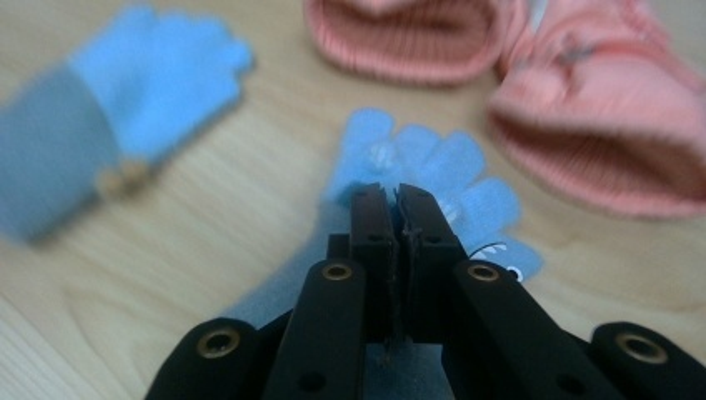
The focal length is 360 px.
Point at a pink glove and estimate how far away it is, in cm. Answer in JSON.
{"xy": [403, 40], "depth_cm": 17.8}
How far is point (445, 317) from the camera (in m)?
0.070
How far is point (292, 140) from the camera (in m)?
0.165
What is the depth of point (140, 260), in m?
0.128
